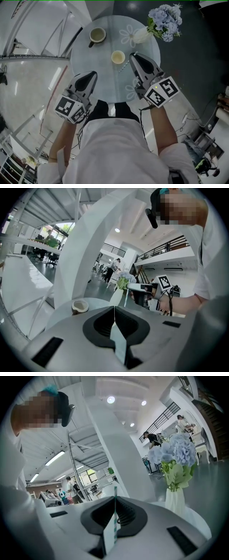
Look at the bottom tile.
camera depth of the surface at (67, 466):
3.0 meters.
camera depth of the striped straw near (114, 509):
0.1 meters.
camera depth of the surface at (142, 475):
0.4 meters.
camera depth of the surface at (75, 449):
2.2 meters.
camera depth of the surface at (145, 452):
5.2 meters.
